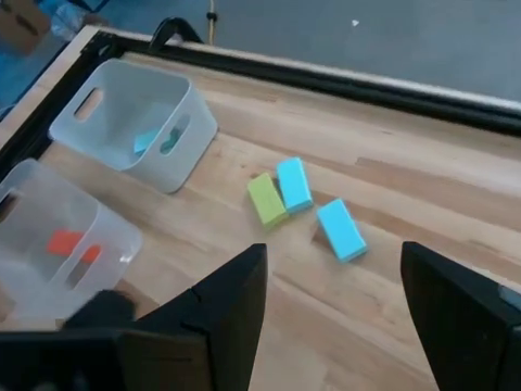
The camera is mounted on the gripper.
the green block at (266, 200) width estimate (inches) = 1.3
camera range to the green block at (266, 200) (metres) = 0.400
